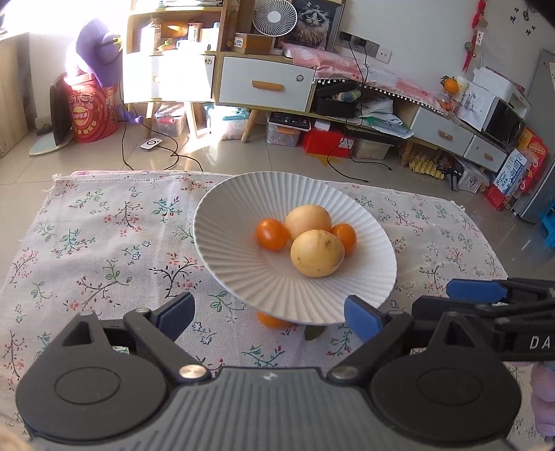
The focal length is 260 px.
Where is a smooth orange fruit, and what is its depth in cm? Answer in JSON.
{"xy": [343, 232], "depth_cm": 26.4}
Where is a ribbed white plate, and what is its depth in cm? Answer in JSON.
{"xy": [261, 278], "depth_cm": 23.2}
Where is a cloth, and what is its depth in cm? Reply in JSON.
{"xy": [108, 245], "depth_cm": 24.3}
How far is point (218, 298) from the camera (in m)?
0.236
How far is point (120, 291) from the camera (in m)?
0.215
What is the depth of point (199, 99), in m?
0.914
